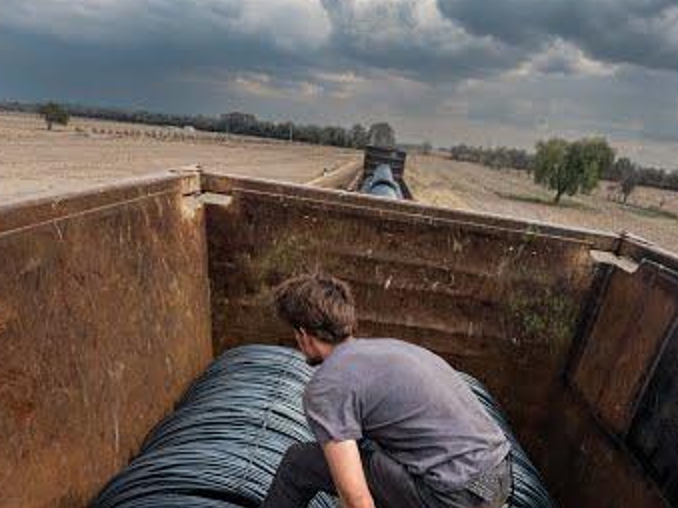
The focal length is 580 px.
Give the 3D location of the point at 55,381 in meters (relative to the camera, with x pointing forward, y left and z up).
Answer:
(2.61, 1.24, -0.57)

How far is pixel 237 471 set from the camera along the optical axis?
287 cm

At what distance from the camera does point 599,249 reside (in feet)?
13.3

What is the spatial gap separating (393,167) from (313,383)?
15.0 m

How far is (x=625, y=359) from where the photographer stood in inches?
134

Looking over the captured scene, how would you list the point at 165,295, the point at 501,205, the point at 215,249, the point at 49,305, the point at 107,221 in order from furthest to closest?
the point at 501,205 → the point at 215,249 → the point at 165,295 → the point at 107,221 → the point at 49,305

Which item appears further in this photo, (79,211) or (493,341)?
(493,341)

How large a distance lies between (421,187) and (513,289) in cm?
4903

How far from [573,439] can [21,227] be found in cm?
345

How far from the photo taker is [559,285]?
4.03m

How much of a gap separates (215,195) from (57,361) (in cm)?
192

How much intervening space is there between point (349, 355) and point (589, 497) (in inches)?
90.1

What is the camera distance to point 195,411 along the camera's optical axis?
3359mm

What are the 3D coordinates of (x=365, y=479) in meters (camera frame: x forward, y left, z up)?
(2.14, -0.10, -0.87)

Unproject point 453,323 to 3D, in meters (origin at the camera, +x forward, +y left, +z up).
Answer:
(4.22, -0.86, -0.52)

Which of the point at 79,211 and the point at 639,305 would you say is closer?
the point at 79,211

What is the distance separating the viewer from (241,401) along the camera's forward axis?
11.2ft

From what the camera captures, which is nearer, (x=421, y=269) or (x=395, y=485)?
(x=395, y=485)

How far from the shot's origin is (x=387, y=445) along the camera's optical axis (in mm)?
2214

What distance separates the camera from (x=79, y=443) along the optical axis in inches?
109

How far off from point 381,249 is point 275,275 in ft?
2.63

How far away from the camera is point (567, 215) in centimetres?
5144

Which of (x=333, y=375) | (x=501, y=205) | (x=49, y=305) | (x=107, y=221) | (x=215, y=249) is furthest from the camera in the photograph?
(x=501, y=205)
